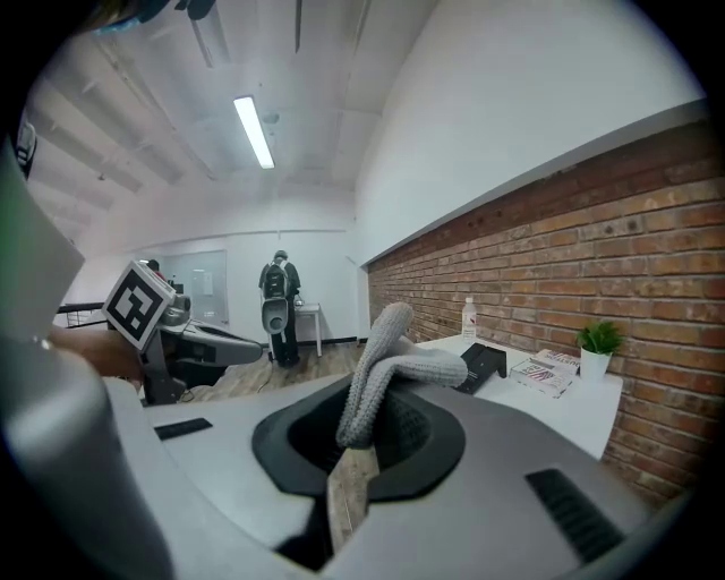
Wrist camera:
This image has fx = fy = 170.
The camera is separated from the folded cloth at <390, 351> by 0.099 metres.
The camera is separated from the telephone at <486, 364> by 0.405 metres.
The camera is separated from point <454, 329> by 1.006 metres.
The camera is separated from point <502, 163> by 0.464 metres.
